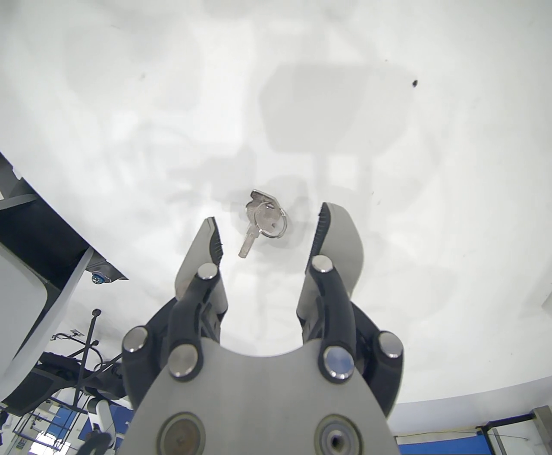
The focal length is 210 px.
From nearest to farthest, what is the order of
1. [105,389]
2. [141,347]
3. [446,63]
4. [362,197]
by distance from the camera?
[141,347] < [446,63] < [362,197] < [105,389]

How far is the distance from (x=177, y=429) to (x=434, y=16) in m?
0.172

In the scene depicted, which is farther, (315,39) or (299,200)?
(299,200)

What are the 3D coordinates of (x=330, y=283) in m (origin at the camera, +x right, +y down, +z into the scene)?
(0.024, 0.024, 0.077)

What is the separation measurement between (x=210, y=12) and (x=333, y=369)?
0.477ft

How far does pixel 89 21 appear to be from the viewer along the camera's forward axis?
0.091 m

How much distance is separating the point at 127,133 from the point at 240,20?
9.0 cm

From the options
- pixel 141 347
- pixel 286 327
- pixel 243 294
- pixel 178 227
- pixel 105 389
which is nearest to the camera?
pixel 141 347

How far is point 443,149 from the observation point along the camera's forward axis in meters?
0.108

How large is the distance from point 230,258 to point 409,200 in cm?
13.9

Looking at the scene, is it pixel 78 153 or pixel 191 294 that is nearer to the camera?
pixel 191 294

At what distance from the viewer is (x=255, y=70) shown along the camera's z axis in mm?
99

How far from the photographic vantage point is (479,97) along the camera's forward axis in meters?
0.091

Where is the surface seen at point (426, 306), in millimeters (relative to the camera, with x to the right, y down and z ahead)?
(152, 81, 183)

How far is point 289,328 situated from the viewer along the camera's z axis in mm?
227

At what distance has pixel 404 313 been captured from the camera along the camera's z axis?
0.193 m

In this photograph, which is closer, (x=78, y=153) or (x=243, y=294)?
(x=78, y=153)

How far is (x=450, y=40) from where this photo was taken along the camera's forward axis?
8.1cm

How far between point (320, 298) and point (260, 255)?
0.098 meters

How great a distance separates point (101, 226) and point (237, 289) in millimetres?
130

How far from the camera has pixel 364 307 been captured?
0.634 feet

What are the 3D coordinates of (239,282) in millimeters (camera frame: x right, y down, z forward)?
(-25, 58, 192)

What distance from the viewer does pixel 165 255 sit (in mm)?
182
